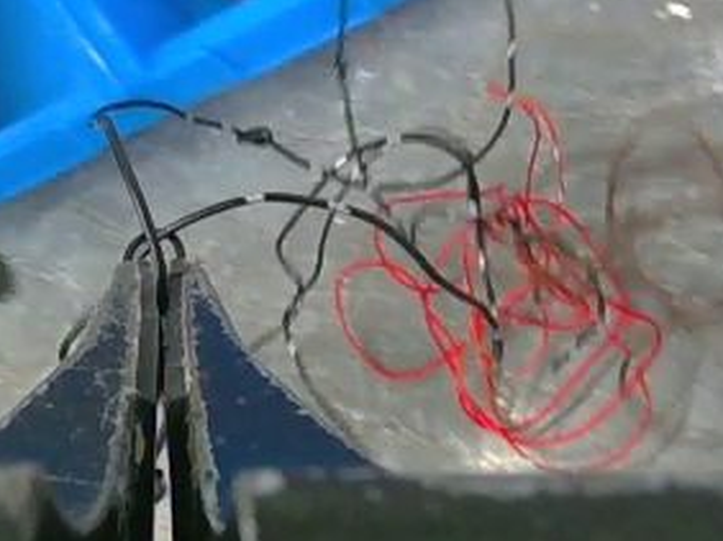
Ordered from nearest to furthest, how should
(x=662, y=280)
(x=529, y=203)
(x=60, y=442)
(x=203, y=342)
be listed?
(x=60, y=442) → (x=203, y=342) → (x=662, y=280) → (x=529, y=203)

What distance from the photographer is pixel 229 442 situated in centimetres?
8.4

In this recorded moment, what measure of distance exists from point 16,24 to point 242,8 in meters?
0.210

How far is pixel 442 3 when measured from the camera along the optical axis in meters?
0.445

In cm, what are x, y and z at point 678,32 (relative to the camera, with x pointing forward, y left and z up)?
(39.8, -11.8, 9.1)

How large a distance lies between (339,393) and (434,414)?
0.041 m

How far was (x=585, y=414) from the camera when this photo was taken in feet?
1.230

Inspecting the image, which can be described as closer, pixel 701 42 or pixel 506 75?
pixel 701 42

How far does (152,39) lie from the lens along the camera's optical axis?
44.6 centimetres

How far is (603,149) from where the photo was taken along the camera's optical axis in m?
0.398

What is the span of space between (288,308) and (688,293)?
15.6 cm

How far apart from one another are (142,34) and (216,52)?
0.038 m

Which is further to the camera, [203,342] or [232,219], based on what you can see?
[232,219]

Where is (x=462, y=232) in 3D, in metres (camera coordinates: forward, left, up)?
(0.412, -0.039, 0.016)

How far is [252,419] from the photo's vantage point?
0.297 feet

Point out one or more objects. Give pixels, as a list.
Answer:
- black cable [129,178]

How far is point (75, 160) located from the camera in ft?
1.587

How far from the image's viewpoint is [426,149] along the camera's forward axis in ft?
1.407
